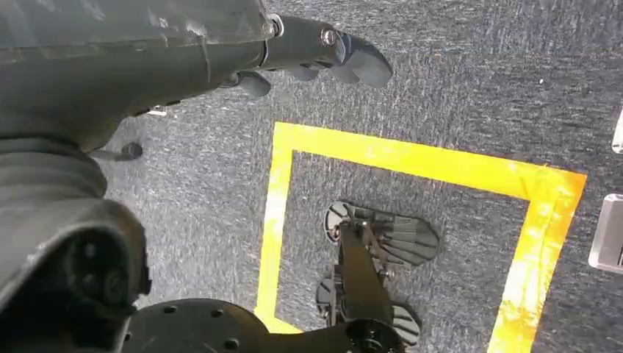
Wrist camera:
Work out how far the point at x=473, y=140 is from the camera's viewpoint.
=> roughly 51.8 centimeters
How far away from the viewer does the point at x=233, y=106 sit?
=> roughly 75.5 centimeters
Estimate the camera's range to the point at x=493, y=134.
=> roughly 50.3 centimeters
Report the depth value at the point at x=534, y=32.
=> roughly 46.4 centimeters
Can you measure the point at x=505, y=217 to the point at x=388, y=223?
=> roughly 19.3 centimeters
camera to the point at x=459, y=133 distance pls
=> roughly 52.7 centimeters
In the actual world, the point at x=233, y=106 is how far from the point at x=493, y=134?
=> roughly 55.6 centimeters
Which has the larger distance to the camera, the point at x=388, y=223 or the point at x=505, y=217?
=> the point at x=388, y=223
